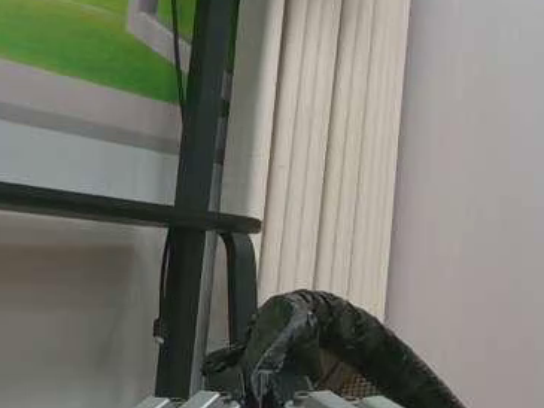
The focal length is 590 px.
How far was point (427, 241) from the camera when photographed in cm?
116.2

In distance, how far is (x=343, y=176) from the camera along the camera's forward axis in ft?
3.565

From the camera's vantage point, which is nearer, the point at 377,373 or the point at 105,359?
the point at 377,373

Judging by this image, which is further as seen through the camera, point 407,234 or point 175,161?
point 407,234

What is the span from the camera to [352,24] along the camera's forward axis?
1.100 m

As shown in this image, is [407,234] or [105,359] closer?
[105,359]

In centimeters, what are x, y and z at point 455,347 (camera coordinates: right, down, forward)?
(33.7, 26.8, 109.5)

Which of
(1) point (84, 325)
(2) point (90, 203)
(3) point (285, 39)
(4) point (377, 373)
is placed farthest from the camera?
(3) point (285, 39)

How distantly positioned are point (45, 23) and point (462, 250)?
0.809 m

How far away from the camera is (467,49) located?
115.4 cm

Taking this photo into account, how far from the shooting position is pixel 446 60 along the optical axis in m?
1.180

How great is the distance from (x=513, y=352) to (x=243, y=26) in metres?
0.726

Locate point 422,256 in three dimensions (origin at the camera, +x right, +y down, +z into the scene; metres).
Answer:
(0.291, 0.105, 1.166)

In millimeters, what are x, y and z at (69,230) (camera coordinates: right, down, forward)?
(-313, 41, 886)

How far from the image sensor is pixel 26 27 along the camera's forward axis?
84.0 cm

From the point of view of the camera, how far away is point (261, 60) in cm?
97.4

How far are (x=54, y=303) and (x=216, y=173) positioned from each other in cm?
36.5

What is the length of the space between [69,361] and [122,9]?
565 mm

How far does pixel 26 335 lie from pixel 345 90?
2.243 feet

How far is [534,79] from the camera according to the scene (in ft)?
3.480

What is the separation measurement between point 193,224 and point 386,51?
2.092 feet

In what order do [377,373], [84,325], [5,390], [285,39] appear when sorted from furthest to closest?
[285,39]
[84,325]
[5,390]
[377,373]

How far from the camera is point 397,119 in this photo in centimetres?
118.7
